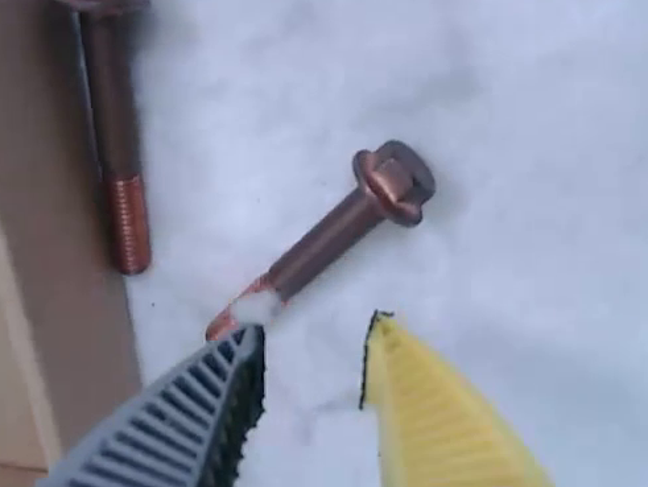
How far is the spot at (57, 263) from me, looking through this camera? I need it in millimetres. 151 mm.
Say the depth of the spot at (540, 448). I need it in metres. 0.18 m.
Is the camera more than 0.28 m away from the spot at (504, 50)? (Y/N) N.
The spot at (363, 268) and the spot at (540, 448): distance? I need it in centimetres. 8 cm.
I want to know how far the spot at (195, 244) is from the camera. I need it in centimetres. 17 cm.
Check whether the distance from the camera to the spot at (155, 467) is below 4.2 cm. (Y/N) N.
